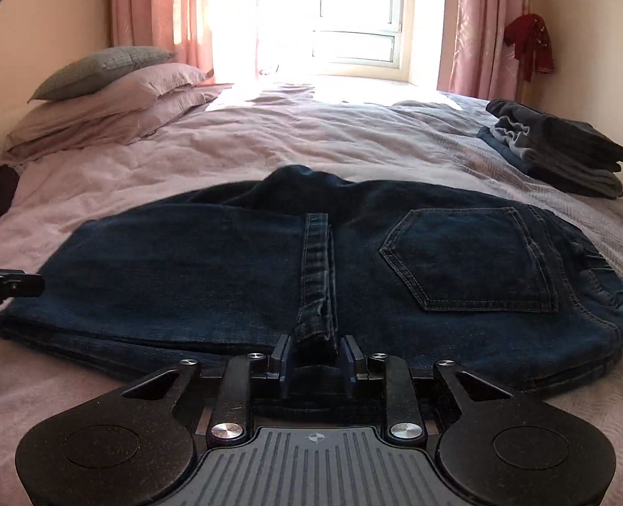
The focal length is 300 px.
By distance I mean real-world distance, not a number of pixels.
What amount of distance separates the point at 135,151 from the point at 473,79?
1.83 m

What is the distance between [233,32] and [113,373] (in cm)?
183.5

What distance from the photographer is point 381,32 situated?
78.54 inches

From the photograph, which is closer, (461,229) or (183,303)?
(183,303)

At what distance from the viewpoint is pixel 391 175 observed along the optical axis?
34.6 cm

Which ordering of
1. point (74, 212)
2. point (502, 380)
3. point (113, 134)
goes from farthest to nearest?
1. point (113, 134)
2. point (74, 212)
3. point (502, 380)

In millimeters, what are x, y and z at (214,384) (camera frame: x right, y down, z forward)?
(-29, 39, 82)

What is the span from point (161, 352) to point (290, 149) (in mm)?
410

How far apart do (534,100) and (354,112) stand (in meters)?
1.75

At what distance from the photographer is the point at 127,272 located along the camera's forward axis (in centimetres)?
21.0

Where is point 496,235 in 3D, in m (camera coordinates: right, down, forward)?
(0.152, -0.017, 0.219)

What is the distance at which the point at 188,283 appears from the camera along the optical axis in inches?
7.98

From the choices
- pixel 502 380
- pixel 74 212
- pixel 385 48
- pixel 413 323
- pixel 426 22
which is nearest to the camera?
pixel 502 380

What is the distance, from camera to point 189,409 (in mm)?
69

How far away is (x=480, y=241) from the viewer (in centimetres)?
21.4

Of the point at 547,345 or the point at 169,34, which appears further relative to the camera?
the point at 169,34

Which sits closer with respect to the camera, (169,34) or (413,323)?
(413,323)

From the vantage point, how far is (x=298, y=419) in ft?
0.39

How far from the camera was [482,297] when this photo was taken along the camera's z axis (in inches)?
7.01

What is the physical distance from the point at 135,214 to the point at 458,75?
1.91m

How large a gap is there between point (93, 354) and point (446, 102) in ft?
3.87

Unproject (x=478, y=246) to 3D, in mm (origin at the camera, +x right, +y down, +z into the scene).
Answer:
(129, -7, 210)

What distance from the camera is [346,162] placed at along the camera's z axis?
433 millimetres
